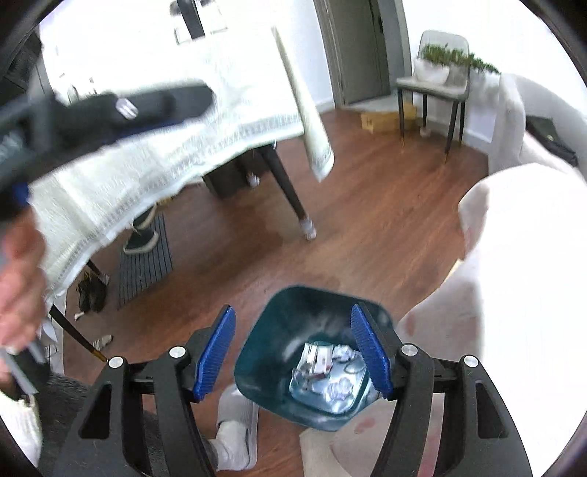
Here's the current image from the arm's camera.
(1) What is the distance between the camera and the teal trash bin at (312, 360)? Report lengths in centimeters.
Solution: around 54.3cm
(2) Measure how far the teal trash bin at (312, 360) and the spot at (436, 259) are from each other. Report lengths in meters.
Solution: around 0.525m
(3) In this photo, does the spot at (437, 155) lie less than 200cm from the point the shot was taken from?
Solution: yes
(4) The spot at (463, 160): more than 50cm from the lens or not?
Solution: yes
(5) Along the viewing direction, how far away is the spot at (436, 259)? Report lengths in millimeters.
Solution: around 665mm
